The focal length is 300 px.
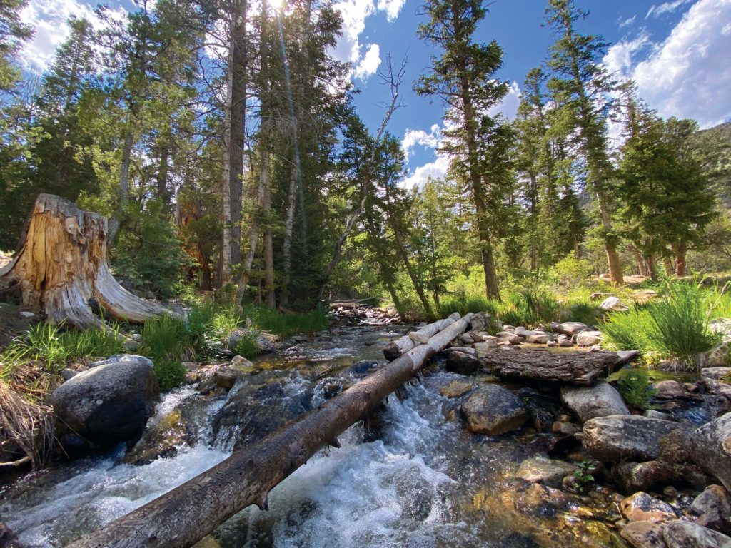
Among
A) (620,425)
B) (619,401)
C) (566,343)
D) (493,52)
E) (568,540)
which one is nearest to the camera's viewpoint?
(568,540)

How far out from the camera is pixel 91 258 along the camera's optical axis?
6.07 m

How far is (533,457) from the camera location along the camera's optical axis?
2.96m

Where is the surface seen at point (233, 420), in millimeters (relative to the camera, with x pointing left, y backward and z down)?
(1702, -3893, 1895)

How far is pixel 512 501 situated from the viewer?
2443mm

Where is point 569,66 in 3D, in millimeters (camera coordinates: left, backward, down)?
(-11130, -16453, -11325)

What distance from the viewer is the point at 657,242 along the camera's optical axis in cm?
1432

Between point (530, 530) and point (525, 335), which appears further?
point (525, 335)

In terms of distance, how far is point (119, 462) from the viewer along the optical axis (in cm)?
324

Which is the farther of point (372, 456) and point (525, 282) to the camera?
point (525, 282)

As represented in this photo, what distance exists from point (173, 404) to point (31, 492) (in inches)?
64.6

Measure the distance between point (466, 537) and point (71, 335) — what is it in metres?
5.81

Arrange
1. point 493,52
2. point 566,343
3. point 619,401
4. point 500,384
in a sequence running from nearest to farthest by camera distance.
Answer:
point 619,401 → point 500,384 → point 566,343 → point 493,52

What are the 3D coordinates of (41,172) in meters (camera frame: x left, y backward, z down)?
(16.25, -15.12, -5.11)

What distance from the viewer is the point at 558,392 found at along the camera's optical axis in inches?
154

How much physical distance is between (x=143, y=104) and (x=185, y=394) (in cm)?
877

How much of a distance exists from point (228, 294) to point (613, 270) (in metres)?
17.5

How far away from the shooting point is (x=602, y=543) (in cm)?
196

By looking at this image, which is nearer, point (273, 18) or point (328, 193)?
point (273, 18)

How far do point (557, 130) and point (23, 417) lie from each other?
20845mm

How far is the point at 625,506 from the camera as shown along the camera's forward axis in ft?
7.11

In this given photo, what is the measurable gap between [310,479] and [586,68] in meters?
22.3

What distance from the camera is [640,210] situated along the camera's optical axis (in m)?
14.6
